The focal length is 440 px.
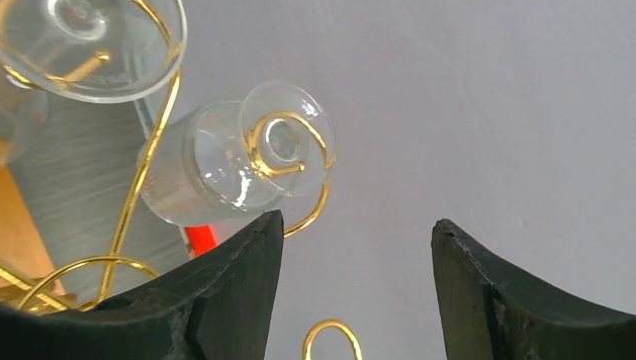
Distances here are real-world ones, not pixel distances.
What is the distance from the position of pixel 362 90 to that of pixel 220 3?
0.566ft

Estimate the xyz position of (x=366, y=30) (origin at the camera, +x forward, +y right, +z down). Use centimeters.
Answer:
(32.0, 3.7, -11.1)

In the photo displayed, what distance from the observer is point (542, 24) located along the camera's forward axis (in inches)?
9.28

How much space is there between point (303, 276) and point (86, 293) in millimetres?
214

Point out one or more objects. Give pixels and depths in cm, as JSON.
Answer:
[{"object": "empty gold curl", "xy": [332, 354], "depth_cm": 49.1}]

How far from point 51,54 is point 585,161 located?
0.266 metres

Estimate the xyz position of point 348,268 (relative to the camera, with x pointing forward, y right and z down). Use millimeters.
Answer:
(423, 30, 85)

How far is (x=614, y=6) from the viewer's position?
0.684ft

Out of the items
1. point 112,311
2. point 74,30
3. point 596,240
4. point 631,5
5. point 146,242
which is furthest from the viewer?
point 146,242

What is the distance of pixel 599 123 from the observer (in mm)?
232

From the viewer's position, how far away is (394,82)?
318 millimetres

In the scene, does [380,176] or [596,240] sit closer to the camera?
[596,240]

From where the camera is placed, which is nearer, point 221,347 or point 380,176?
point 221,347

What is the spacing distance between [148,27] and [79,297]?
0.369m

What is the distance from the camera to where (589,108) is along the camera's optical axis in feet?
0.764

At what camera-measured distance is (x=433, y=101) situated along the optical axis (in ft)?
0.990

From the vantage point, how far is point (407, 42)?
0.983 feet

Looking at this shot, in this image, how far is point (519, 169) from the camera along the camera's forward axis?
0.900ft
